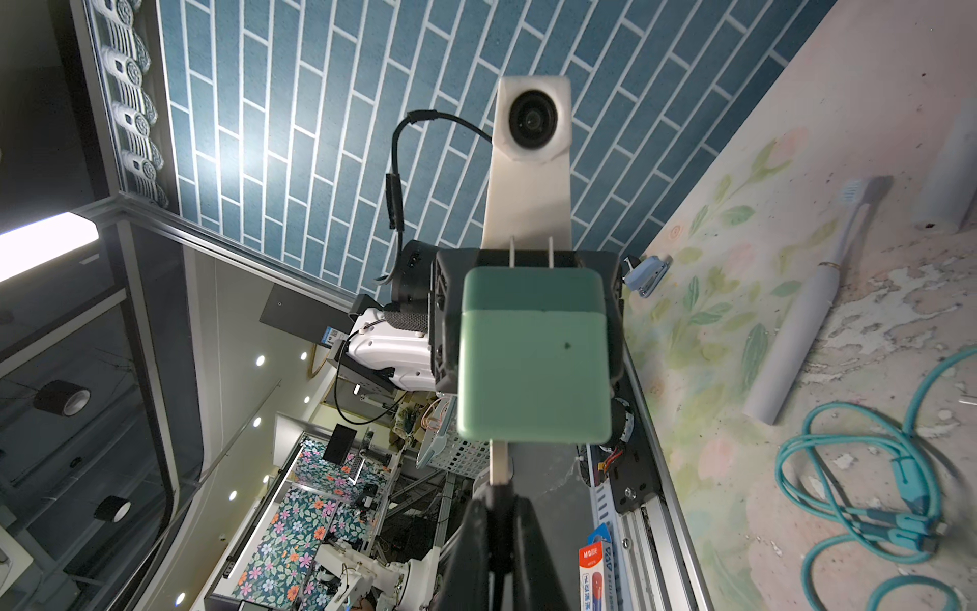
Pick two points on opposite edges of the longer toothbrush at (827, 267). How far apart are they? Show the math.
Real size ≈ 21.9 cm
Opposite edges: (757, 419), (868, 179)
Size in the image = √((868 − 757)² + (419 − 179)²) = 264 px
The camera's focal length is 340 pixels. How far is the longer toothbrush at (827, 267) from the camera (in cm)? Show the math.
Distance from the camera = focal length × real size ÷ size in the image = 340 × 21.9 ÷ 264 = 28.2 cm
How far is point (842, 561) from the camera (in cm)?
22.5
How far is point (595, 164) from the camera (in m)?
0.573
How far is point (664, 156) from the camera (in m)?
0.558
